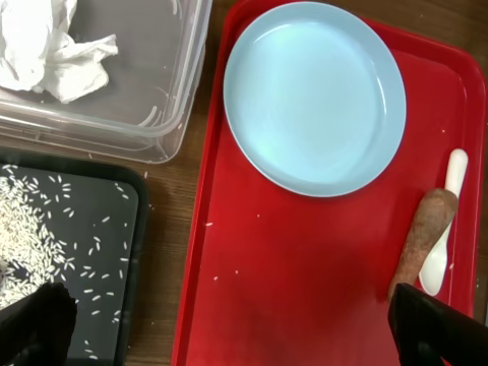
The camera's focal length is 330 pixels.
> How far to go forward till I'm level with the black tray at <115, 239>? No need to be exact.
The black tray at <115, 239> is 6 in ahead.
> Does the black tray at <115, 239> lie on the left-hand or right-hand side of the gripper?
Looks like left.
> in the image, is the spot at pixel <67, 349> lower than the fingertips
Yes.
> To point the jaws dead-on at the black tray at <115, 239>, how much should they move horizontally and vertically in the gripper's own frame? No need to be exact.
Move the gripper 4 in left and 4 in down.
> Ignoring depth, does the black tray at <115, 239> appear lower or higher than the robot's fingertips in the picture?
The black tray at <115, 239> is higher in the picture.
